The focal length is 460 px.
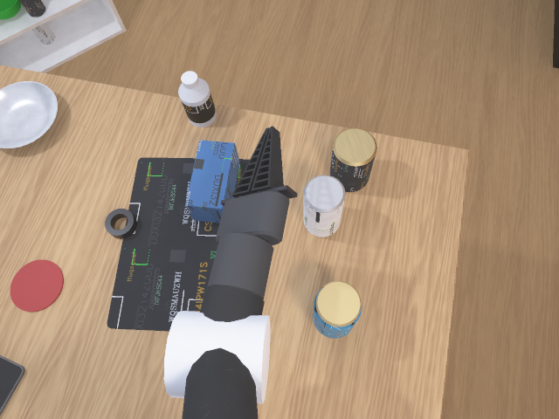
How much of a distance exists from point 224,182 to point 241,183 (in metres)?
0.160

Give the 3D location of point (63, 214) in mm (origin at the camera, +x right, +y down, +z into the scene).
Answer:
(-409, 9, 861)

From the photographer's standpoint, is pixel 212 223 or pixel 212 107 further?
pixel 212 107

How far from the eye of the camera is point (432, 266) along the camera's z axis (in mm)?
787

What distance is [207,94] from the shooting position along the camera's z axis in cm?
85.3

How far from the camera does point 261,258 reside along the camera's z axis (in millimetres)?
553

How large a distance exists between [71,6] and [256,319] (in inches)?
70.66

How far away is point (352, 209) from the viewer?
0.835 meters

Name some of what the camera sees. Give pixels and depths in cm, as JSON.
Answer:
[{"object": "coaster", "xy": [37, 285], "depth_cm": 80.5}, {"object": "can", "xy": [323, 205], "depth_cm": 70.9}, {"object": "bottle", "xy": [196, 99], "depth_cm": 84.4}]

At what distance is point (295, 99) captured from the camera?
186.2 cm

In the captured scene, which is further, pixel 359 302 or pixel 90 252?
pixel 90 252

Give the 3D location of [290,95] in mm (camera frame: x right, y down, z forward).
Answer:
(45, -467, 1870)

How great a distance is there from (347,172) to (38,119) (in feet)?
2.130

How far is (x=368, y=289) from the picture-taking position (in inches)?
30.60

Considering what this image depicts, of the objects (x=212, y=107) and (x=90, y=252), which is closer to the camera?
(x=90, y=252)

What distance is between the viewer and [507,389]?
1.403 metres

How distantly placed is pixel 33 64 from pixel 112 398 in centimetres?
175.9

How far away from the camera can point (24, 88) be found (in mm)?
956
